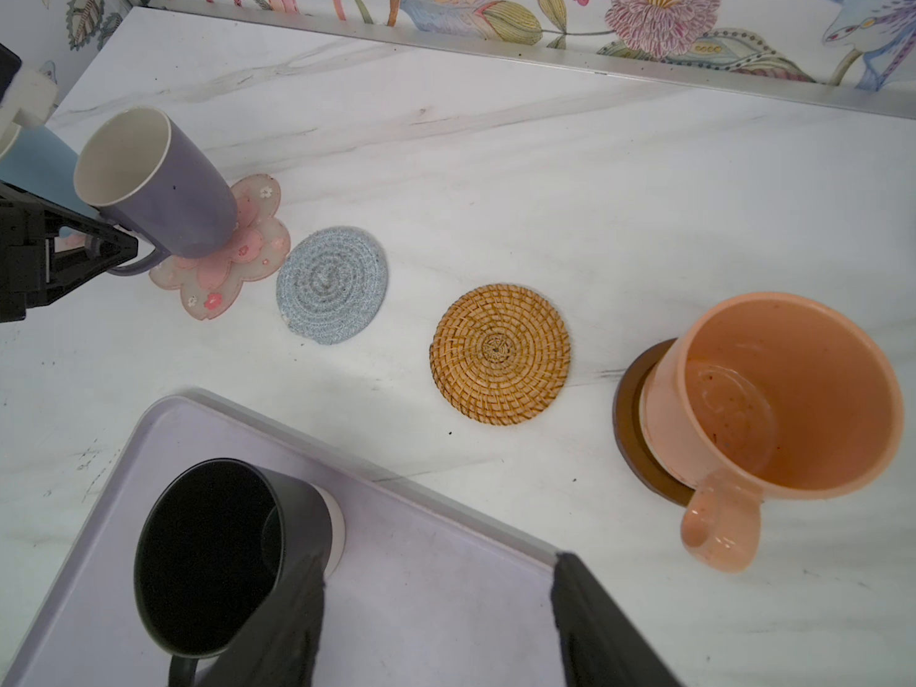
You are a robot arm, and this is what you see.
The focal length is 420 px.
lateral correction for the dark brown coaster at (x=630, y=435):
right
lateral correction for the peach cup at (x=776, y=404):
right
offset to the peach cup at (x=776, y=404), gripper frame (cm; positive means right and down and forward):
20.7, 5.5, 15.3
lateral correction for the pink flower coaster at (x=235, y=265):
left
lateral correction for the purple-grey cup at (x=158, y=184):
left
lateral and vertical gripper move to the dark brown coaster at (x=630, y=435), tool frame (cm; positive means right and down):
13.0, 8.7
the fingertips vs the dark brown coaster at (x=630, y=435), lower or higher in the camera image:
lower
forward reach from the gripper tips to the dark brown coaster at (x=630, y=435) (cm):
16.6
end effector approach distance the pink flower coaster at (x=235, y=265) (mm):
335
